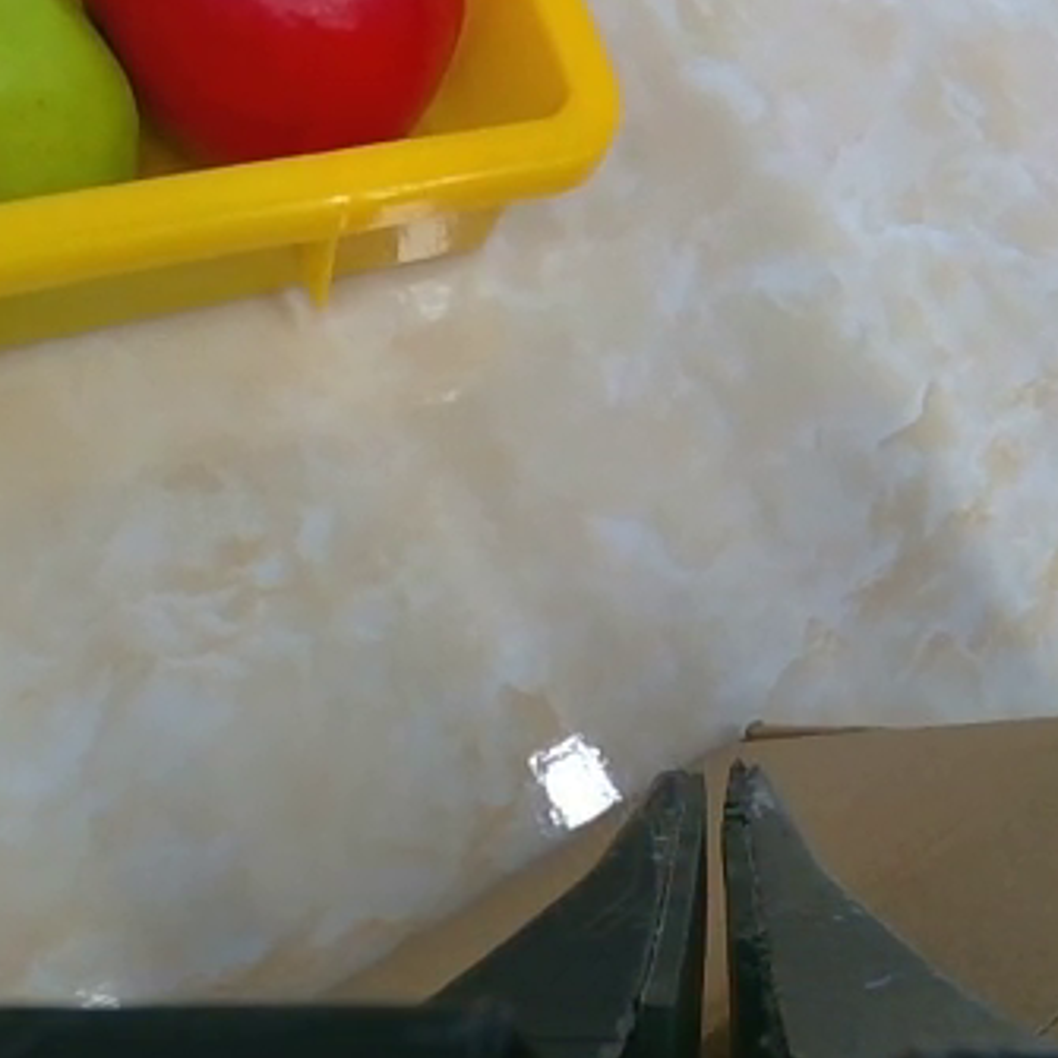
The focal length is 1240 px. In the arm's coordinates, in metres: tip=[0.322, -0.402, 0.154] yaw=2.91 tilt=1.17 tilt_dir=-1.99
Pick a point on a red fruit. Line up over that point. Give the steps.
Red fruit: pixel (279, 17)
Spot straight below the gripper: (479, 879)
Gap right in the image ≈ -0.059 m
Gap up in the image ≈ 0.151 m
Image right, in the arm's axes = (cos(yaw), sin(yaw)) = (cos(2.91), sin(2.91)) = (-0.973, 0.230)
Image up, in the arm's axes = (-sin(yaw), cos(yaw)) = (-0.230, -0.973)
Move = gap right × image right + gap up × image up = -0.059 × (-0.973, 0.230) + 0.151 × (-0.230, -0.973) = (0.023, -0.160) m
Target = tip + move = (0.322, -0.402) + (0.023, -0.160) = (0.345, -0.562) m
Distance to move = √(0.023² + (-0.160)²) = 0.162 m
Lined up before the move (within 0.02 m)? 0.162 ≥ 0.02, so no
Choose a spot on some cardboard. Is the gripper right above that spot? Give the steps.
Cardboard: pixel (1050, 860)
Spot straight below the gripper: (479, 879)
Gap right in the image ≈ 0.046 m
Gap up in the image ≈ -0.005 m
Image right, in the arm's axes = (cos(yaw), sin(yaw)) = (cos(2.91), sin(2.91)) = (-0.973, 0.230)
Image up, in the arm's axes = (-sin(yaw), cos(yaw)) = (-0.230, -0.973)
Move = gap right × image right + gap up × image up = 0.046 × (-0.973, 0.230) + (-0.005) × (-0.230, -0.973) = (-0.044, 0.015) m
Target = tip + move = (0.322, -0.402) + (-0.044, 0.015) = (0.278, -0.387) m
Distance to move = √((-0.044)² + 0.015²) = 0.046 m
Lined up (within 0.02 m)? 0.046 ≥ 0.02, so no
